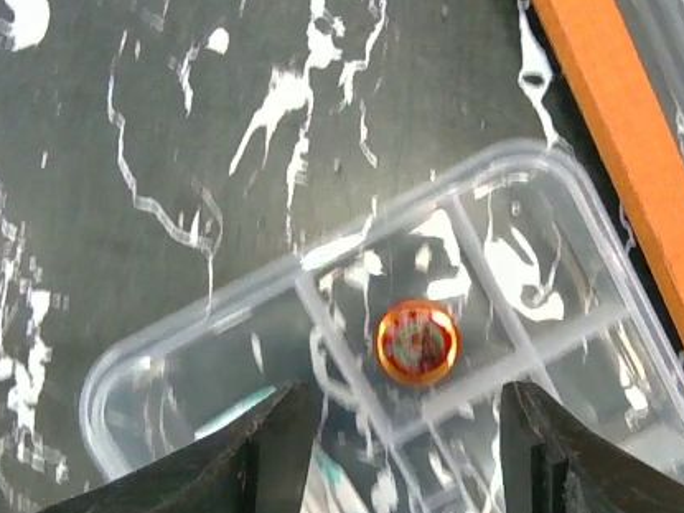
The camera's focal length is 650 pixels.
**Question:** Edge to edge, how wide is the small round red tin?
**Answer:** About 26 mm

**Question:** How far into the scene is the small round red tin, counting from the camera?
**Answer:** About 196 mm

